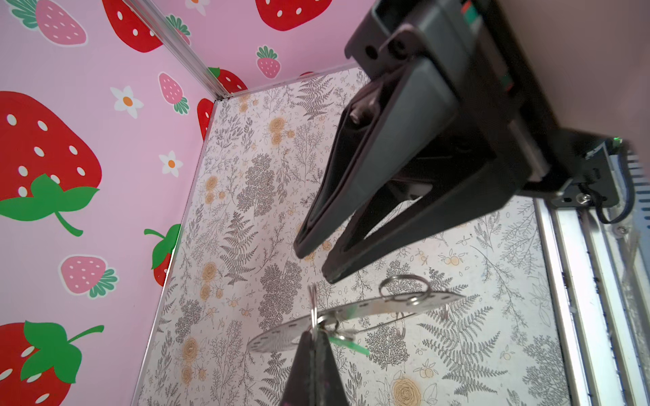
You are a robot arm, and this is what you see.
Along the camera's viewing axis, point column 374, row 238 is 10.0 cm out.
In this image, the depth of point column 511, row 251 is roughly 33.1 cm.
Between point column 563, row 360 and point column 251, row 301, the lens is nearest to point column 563, row 360.
Relative to the camera, point column 363, row 34 sits at a depth of 10.5 cm.
